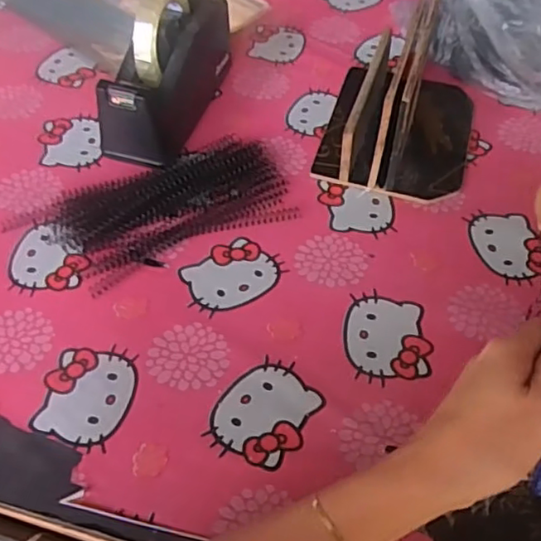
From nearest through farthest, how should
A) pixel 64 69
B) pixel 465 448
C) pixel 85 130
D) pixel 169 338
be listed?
pixel 465 448, pixel 169 338, pixel 85 130, pixel 64 69

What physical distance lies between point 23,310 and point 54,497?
177 millimetres

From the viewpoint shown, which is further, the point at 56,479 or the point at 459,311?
the point at 459,311

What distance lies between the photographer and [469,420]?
12.27 inches

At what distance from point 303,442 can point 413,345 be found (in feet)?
0.43

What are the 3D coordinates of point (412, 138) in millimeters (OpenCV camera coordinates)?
(157, -145, 658)

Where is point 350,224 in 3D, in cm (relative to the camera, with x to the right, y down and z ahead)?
(8.0, -4.6, 59.8)

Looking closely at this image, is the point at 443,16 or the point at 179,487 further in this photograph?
the point at 443,16

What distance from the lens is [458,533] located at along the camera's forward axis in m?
0.42

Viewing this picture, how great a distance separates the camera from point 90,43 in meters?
0.82

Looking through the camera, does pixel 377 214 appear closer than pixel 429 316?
No

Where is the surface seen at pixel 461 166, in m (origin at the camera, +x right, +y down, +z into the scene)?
(0.204, -0.111, 0.637)

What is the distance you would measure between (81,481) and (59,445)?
0.114 ft

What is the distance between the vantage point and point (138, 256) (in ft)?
1.87

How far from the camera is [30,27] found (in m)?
0.84

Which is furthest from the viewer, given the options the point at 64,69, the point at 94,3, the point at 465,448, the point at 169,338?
the point at 94,3

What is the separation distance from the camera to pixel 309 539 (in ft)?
1.02

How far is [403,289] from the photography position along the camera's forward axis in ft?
1.81

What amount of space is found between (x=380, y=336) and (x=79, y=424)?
25.6 centimetres

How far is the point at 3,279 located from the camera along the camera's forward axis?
0.56 m

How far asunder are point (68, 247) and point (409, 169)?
35.4 centimetres

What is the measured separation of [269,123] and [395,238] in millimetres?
215

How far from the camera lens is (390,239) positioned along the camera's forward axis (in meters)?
0.59
